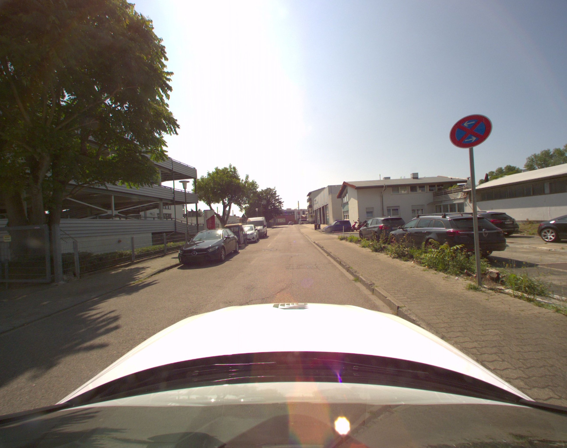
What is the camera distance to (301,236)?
22.8 metres

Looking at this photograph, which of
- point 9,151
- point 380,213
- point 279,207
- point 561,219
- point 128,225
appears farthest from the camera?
point 279,207

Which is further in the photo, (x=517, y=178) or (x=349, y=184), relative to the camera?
(x=349, y=184)

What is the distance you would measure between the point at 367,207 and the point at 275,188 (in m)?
44.2

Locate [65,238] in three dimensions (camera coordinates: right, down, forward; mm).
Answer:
(-6911, 499, 6600)

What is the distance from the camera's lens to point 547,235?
9521 mm

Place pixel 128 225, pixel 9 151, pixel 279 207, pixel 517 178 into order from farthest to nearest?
pixel 279 207 → pixel 517 178 → pixel 128 225 → pixel 9 151

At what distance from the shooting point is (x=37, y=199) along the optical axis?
7406 millimetres

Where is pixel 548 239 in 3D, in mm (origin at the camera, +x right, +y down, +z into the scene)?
(11637, 736, 9476)

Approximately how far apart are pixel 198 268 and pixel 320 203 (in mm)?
53405

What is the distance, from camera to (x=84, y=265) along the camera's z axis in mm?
7615

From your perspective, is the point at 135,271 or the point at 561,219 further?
the point at 561,219

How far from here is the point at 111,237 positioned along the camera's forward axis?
588 inches

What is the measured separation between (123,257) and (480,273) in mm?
12344

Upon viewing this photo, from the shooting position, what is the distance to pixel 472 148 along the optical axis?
4044 mm

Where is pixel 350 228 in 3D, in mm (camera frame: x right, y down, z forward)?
(7527, 621, 25224)

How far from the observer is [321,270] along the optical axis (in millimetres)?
6652

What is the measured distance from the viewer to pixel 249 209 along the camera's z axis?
66492 millimetres

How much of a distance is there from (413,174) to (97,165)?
33454mm

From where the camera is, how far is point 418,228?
26.7 feet

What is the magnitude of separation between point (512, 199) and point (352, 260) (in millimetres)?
19568

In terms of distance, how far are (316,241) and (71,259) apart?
1369 centimetres

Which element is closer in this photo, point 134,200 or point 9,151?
point 9,151
